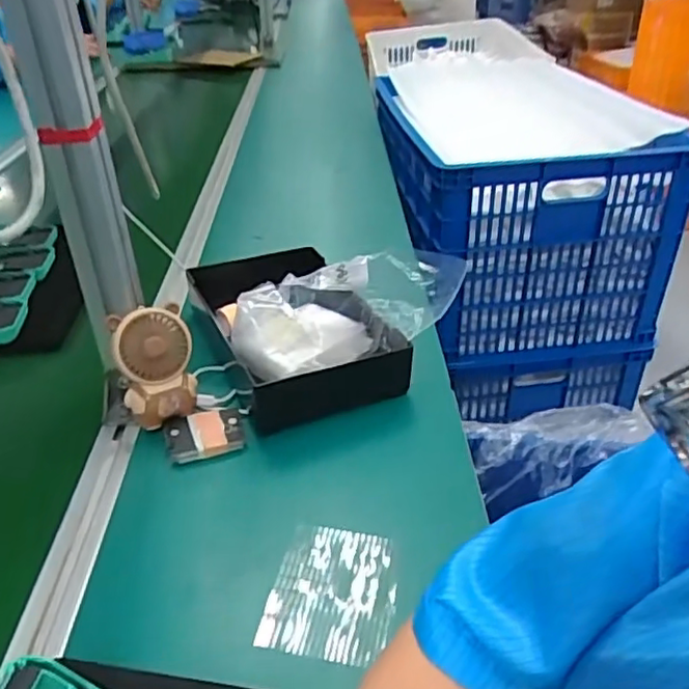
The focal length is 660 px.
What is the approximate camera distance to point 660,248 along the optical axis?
3.561 ft

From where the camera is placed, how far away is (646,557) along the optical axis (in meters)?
0.253

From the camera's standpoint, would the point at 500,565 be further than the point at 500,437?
No

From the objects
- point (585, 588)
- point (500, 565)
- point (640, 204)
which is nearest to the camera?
point (585, 588)

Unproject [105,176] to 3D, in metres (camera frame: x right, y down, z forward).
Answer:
(-0.201, -0.141, 0.555)

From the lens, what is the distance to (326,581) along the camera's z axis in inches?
18.62

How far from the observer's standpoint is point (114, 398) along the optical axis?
0.631 m

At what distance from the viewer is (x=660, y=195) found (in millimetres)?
1021

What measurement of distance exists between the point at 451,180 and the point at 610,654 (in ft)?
2.616

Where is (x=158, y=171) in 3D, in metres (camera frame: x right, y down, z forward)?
(-0.620, -0.576, 2.202)

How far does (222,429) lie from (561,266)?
0.716 m

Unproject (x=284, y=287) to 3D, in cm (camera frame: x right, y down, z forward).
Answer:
(-5.8, -5.5, 63.7)

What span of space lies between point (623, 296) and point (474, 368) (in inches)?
11.08

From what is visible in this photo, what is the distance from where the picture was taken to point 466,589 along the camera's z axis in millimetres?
322

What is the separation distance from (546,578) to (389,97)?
48.67 inches

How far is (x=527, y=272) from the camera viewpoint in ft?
3.594

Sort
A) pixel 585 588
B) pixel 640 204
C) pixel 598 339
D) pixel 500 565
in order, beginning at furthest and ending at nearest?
pixel 598 339
pixel 640 204
pixel 500 565
pixel 585 588

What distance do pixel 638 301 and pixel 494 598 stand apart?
96.1 centimetres

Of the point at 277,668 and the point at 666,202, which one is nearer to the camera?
the point at 277,668

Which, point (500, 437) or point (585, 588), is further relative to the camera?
point (500, 437)

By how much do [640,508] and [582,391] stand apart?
104.3 centimetres

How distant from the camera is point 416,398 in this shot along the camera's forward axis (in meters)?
0.630

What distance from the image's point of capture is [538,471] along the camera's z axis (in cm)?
76.8
